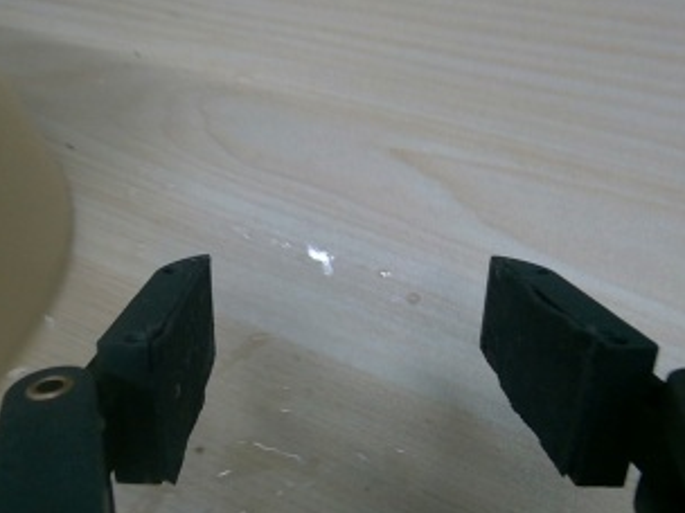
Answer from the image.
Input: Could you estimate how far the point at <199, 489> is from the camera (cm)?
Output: ~10.7 cm.
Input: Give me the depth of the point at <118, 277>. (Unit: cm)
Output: ~13.4 cm.
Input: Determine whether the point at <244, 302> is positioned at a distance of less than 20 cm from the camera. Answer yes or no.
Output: Yes.
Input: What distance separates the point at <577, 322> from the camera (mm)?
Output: ~73 mm.
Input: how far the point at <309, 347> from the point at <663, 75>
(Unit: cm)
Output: ~14.9 cm.
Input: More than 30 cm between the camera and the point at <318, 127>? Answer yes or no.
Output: No.
